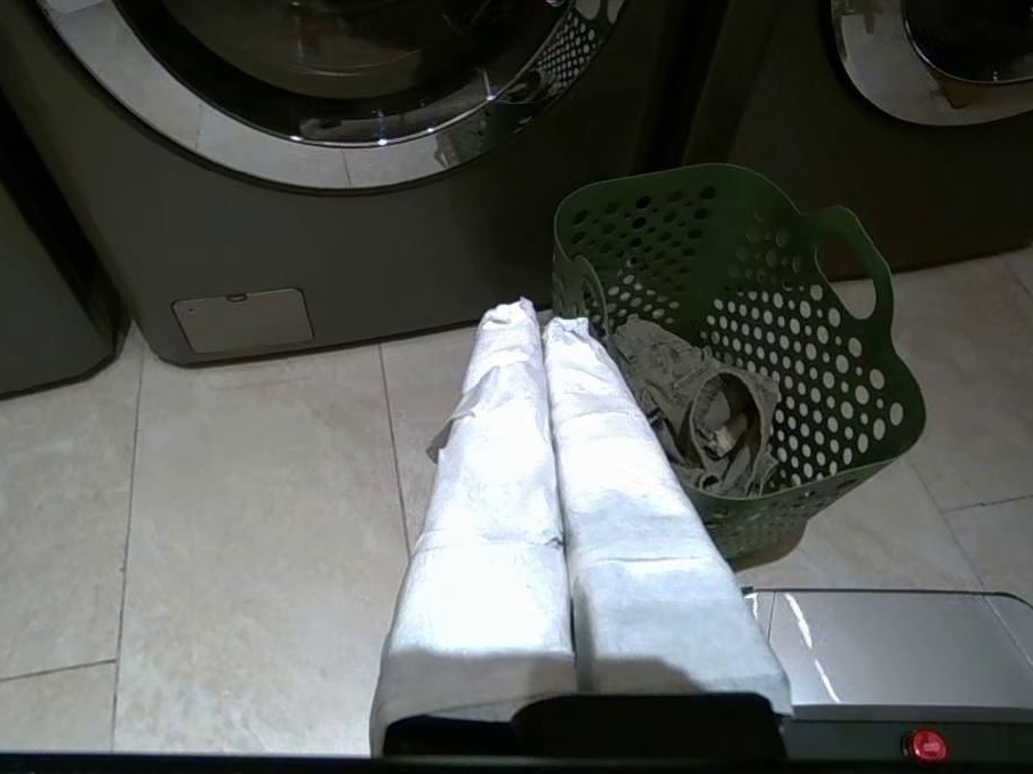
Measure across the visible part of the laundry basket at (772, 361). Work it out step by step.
Real span ~ 40.2 cm
Edges: (643, 175), (859, 485)
Apparent span = sqrt((859 - 643)**2 + (485 - 175)**2) = 378 px
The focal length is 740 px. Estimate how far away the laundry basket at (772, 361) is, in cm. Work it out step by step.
Depth = focal length * real span / apparent span = 740 * 40.2 / 378 = 78.7 cm
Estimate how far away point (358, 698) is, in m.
0.80
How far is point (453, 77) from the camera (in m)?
0.76
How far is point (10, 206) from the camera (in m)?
0.79
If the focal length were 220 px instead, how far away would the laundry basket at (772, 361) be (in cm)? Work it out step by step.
Depth = focal length * real span / apparent span = 220 * 40.2 / 378 = 23.4 cm
